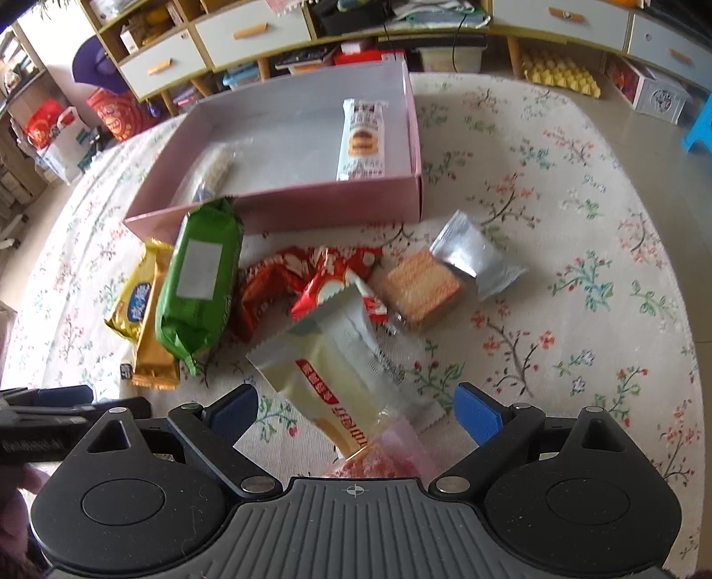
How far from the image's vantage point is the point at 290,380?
15.8 centimetres

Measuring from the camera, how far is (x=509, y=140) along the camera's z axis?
0.25m

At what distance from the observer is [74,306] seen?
0.27 meters

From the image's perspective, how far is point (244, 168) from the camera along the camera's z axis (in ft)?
0.96

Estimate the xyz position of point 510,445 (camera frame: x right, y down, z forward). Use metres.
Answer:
(0.037, 0.033, 0.069)

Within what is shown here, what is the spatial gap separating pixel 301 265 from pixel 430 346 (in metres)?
0.09

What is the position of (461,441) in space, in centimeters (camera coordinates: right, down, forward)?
(5.5, 7.0, 15.9)

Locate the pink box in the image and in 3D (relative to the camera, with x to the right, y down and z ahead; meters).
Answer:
(285, 205), at (-0.049, -0.070, 0.217)

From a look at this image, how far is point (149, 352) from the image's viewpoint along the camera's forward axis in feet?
0.64

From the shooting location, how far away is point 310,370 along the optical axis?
0.521 feet

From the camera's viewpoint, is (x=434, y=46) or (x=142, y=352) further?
(x=434, y=46)

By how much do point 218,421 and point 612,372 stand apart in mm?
206

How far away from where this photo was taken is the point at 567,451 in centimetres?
6.0

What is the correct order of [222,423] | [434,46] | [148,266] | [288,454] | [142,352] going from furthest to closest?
[434,46] → [148,266] → [142,352] → [288,454] → [222,423]

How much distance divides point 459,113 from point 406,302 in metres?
0.23

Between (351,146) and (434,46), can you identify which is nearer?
(351,146)

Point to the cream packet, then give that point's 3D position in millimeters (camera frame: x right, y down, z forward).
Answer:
(338, 379), at (-9, 35, 161)

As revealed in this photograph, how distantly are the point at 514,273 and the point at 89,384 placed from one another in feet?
1.13

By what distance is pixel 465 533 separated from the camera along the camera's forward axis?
4.3 centimetres
